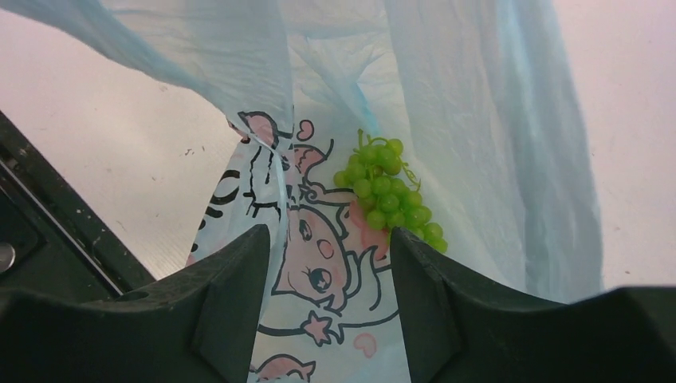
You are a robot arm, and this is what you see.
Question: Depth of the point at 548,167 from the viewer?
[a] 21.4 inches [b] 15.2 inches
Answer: [b] 15.2 inches

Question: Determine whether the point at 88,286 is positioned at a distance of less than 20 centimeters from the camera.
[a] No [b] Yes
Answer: [a] No

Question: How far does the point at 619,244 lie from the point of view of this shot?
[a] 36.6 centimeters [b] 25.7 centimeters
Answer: [a] 36.6 centimeters

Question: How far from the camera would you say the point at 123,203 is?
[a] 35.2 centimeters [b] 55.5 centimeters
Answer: [a] 35.2 centimeters

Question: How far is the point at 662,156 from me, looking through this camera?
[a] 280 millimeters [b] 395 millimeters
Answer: [b] 395 millimeters

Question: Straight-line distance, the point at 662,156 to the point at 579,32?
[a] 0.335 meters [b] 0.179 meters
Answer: [b] 0.179 meters

